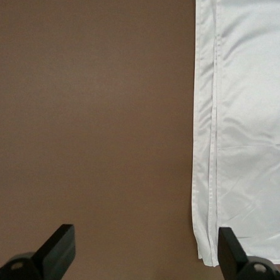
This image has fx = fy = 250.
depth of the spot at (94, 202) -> 64.1 cm.
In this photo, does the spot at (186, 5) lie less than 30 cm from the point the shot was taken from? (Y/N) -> N.
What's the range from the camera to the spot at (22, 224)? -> 67.1 cm.
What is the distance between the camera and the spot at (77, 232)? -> 66.1 cm.
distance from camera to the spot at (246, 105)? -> 56.0 cm.
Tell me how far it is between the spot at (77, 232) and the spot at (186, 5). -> 62.0 cm.
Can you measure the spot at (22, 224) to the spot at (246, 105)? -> 65.2 cm.
